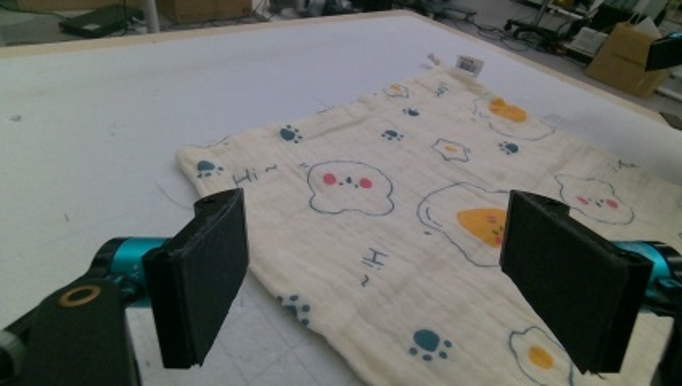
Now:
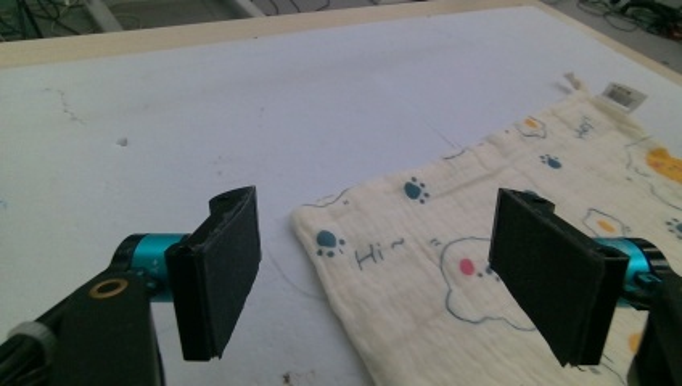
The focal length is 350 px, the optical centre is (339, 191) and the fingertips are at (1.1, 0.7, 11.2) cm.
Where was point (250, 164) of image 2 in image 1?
[142, 127]
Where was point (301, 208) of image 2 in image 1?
[185, 147]
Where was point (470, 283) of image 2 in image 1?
[332, 190]
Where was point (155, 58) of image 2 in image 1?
[53, 60]
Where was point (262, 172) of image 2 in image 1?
[153, 131]
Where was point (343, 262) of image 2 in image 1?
[220, 182]
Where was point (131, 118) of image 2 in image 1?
[25, 101]
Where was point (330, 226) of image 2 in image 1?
[211, 159]
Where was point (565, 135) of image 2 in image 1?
[424, 95]
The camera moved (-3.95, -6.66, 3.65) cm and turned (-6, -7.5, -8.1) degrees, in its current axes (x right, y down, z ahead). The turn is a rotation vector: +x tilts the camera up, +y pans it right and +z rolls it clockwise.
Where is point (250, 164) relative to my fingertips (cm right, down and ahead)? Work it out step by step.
Same point in image 1: (142, 127)
Lens distortion: small
With the camera's turn undone = (142, 127) rotated by (6, 7.5, 8.1) degrees = (207, 70)
Disparity in y = 70 - 164 = -94 px
Pixels from centre = 70 - 191 = -121 px
Depth = (focal length * move down - pixels from centre * move ahead) / disparity = (350 * (-6.66) - (-121) * 3.65) / (-94) = (-2331 - (-441.65)) / (-94) = -1889.35 / (-94) = 20.1 cm
Right of the camera = (x - centre x) * depth / focal length = (250 - 339) * 20.1 / 350 = -5.1 cm
Down from the camera = (y - centre y) * depth / focal length = (164 - 191) * 20.1 / 350 = -1.6 cm
Offset = (right, down, depth) - fingertips = (-5.1, -1.6, 20.1) - (1.1, 0.7, 11.2) = (-6.2, -2.3, 8.9) cm
Between the fingers? no
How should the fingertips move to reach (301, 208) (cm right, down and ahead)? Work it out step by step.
Same point in image 1: (185, 147)
Lens distortion: small
With the camera's turn undone = (185, 147) rotated by (6, 7.5, 8.1) degrees = (244, 94)
Disparity in y = 94 - 208 = -114 px
Pixels from centre = 94 - 191 = -97 px
Depth = (focal length * move down - pixels from centre * move ahead) / disparity = (350 * (-6.66) - (-97) * 3.65) / (-114) = (-2331 - (-354.05)) / (-114) = -1976.95 / (-114) = 17.3 cm
Right of the camera = (x - centre x) * depth / focal length = (301 - 339) * 17.3 / 350 = -1.9 cm
Down from the camera = (y - centre y) * depth / focal length = (208 - 191) * 17.3 / 350 = 0.8 cm
Offset = (right, down, depth) - fingertips = (-1.9, 0.8, 17.3) - (1.1, 0.7, 11.2) = (-3.0, 0.1, 6.1) cm
Between the fingers? no
